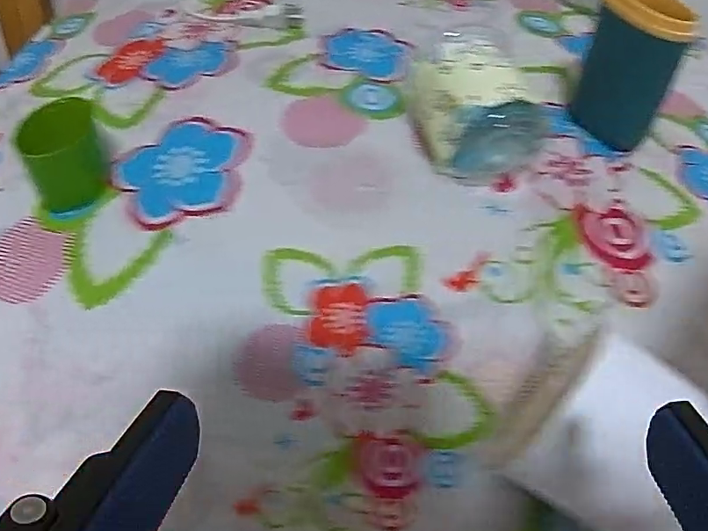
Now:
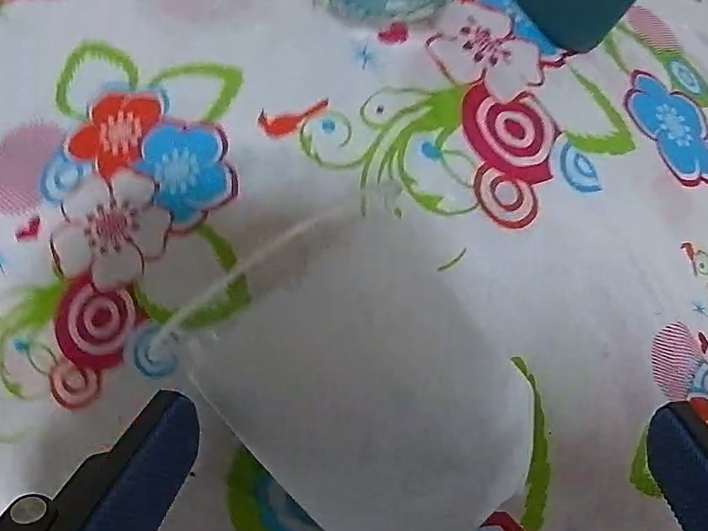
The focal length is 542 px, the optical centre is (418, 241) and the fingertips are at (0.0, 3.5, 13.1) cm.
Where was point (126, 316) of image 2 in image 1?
[410, 452]
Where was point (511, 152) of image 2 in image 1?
[623, 250]
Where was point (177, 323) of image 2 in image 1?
[453, 446]
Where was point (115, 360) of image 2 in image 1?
[417, 484]
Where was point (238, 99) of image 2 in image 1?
[423, 270]
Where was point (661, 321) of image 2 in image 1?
out of view
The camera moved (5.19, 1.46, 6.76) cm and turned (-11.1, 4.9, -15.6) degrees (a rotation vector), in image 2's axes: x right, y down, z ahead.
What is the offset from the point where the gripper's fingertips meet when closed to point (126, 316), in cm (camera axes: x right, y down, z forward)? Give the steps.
Match in image 1: (410, 452)
Lens distortion: too large to triangulate
Depth ≈ 14.7 cm
Right of the camera ≈ -8.9 cm
Down from the camera ≈ 2.3 cm
Offset = (right, down, depth) - fingertips = (-8.9, 2.3, 14.7) - (0.0, 3.5, 13.1) = (-8.9, -1.2, 1.6) cm
Between the fingers? no
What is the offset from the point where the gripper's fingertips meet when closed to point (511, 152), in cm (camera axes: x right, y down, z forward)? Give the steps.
Match in image 1: (623, 250)
Lens distortion: too large to triangulate
Depth ≈ 23.3 cm
Right of the camera = (x - centre x) · depth / focal length = (511 - 418) · 23.3 / 542 = 4.0 cm
Down from the camera = (y - centre y) · depth / focal length = (152 - 241) · 23.3 / 542 = -3.8 cm
Offset = (right, down, depth) - fingertips = (4.0, -3.8, 23.3) - (0.0, 3.5, 13.1) = (4.0, -7.3, 10.2) cm
Between the fingers? no
